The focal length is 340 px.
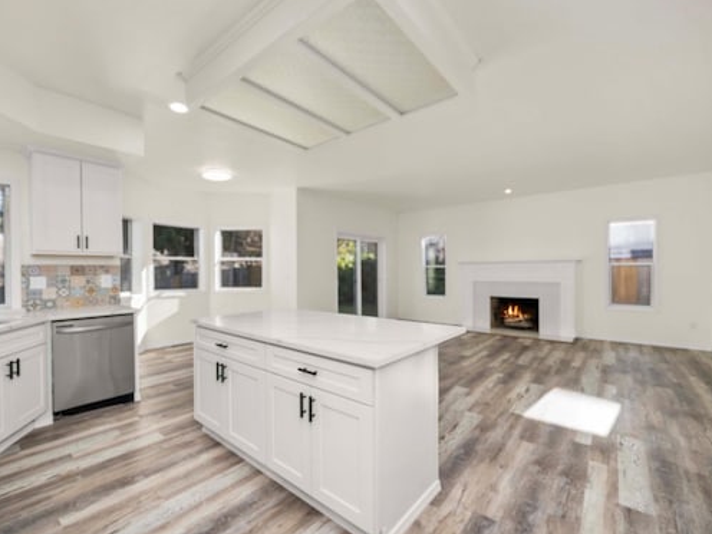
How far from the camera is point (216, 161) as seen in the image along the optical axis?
404 cm

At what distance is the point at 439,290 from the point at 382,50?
19.3 ft

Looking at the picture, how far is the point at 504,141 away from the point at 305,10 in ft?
8.76

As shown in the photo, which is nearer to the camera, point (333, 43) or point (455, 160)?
point (333, 43)

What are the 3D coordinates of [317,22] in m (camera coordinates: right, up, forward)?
(-0.20, 1.21, 1.73)

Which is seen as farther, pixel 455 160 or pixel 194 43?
pixel 455 160

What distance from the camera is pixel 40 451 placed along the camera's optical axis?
218 centimetres

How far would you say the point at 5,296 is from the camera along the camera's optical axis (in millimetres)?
2834

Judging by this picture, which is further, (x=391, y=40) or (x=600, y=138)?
(x=600, y=138)

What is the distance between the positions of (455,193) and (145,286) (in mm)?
5294

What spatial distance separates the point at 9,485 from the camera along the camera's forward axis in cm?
181

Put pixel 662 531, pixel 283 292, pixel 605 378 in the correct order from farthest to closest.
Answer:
1. pixel 283 292
2. pixel 605 378
3. pixel 662 531

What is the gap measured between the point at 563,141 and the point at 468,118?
1.35 metres

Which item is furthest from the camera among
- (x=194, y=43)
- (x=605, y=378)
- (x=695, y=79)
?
(x=605, y=378)

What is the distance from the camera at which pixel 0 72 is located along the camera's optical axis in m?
2.21

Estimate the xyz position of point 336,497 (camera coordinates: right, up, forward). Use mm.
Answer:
(-101, -1121, 1605)

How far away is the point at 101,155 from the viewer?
3.07 m

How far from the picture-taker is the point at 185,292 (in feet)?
18.0

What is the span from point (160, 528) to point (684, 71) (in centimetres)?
425

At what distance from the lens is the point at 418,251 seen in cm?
769

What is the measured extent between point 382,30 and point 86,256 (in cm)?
335

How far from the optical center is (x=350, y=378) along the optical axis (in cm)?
155

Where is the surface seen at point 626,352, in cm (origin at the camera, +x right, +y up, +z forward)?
(383, -124, 512)
